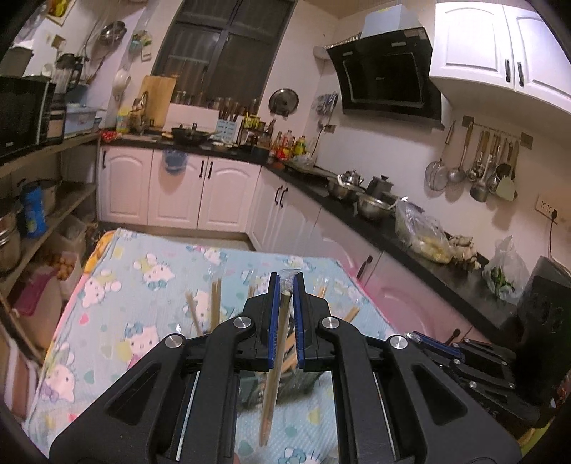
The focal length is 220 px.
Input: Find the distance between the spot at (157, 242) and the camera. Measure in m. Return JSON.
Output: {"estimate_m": 0.560}
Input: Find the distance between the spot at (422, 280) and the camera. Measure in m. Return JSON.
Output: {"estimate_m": 0.527}
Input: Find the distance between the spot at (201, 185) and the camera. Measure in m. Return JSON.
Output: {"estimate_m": 1.495}
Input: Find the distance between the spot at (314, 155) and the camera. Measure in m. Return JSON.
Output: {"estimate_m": 1.930}
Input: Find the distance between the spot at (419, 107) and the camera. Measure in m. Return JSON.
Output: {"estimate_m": 0.921}
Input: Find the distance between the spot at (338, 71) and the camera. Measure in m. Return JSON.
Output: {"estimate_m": 1.343}
